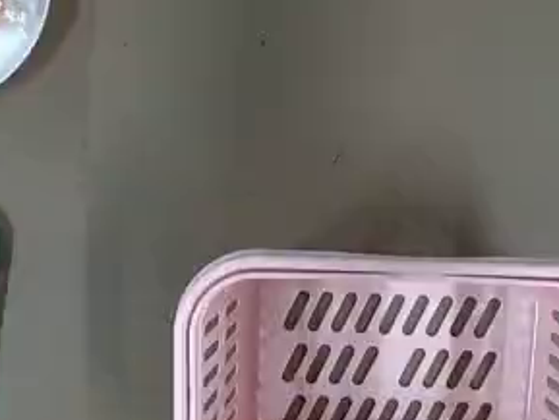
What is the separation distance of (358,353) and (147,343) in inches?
6.52

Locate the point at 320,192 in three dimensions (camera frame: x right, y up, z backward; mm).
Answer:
(31, 12, -570)

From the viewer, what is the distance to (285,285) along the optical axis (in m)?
0.575

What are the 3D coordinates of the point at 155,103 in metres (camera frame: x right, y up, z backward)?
(-0.093, 0.078, -0.577)

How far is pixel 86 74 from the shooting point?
1.903ft

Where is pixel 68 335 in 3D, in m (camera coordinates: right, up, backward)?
(-0.167, -0.100, -0.589)

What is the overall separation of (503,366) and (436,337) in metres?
0.057

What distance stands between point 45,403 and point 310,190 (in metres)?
0.273

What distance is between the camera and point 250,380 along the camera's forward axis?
0.570 metres

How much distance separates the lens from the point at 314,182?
0.570 m

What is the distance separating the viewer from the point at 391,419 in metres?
0.574

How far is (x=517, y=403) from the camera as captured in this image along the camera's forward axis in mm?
566

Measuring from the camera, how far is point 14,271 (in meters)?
0.590

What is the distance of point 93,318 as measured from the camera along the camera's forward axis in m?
0.587

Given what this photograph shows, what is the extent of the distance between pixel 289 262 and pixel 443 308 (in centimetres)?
19.2

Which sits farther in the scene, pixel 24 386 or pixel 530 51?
pixel 24 386

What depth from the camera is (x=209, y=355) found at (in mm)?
464

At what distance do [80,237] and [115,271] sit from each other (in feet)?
0.124

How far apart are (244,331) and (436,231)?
6.41 inches

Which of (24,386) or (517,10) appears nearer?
(517,10)
